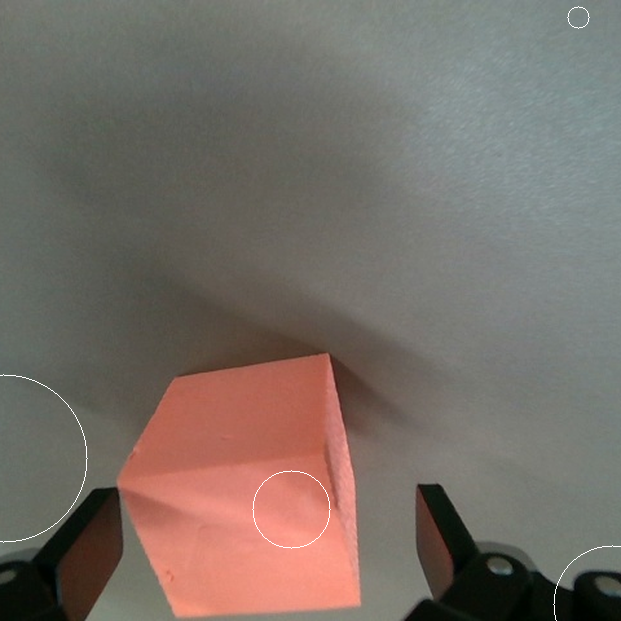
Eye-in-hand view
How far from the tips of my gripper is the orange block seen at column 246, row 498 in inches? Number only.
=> 1.0
